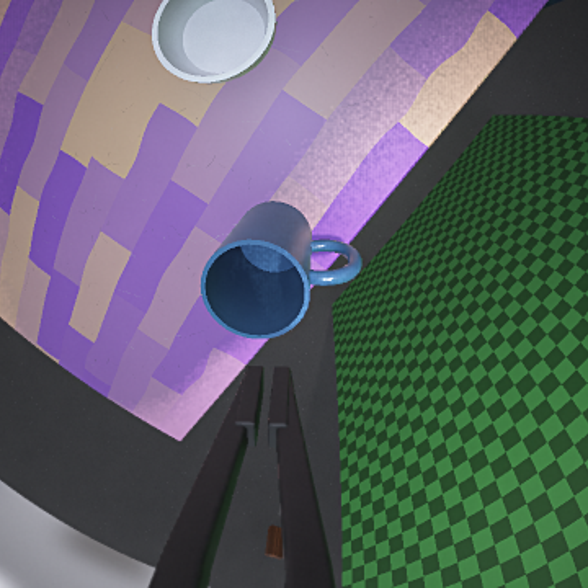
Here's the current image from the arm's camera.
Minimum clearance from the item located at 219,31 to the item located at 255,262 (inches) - 4.1 in
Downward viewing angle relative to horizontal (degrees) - 63°
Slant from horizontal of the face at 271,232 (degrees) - 90°
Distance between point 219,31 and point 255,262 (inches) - 8.2 in
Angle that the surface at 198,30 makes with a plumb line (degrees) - 90°
